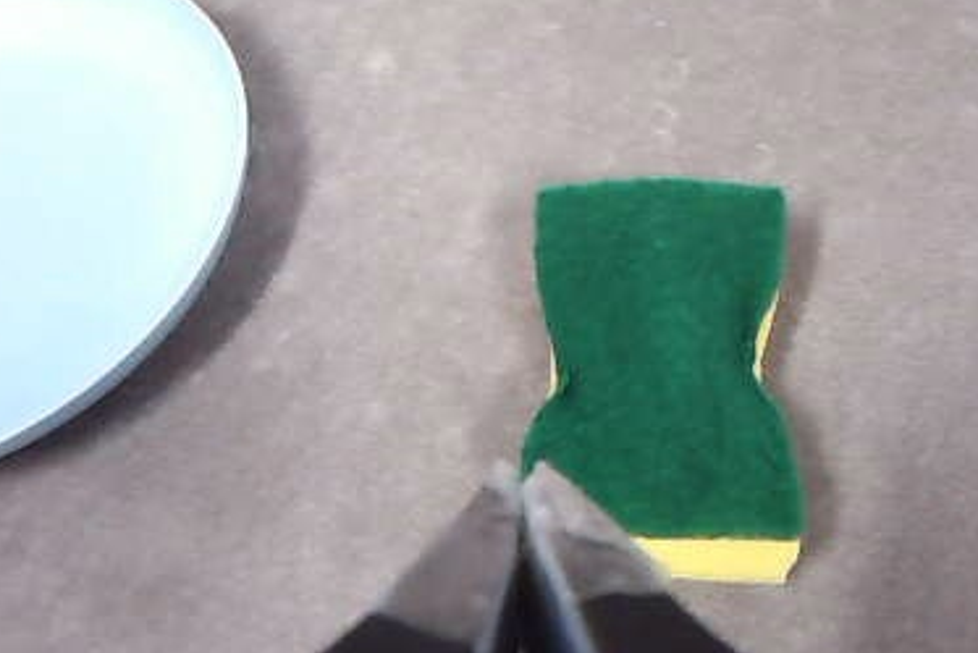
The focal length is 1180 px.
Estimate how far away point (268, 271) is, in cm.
35.5
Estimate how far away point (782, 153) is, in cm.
35.8
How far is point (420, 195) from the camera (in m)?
0.364
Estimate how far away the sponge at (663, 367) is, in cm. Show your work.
Actual size: about 9.9 cm
Opposite edges: (663, 179), (663, 562)
Apparent size = 562 - 179 = 383 px
Depth = focal length * actual size / apparent size = 1180 * 9.9 / 383 = 30.5 cm
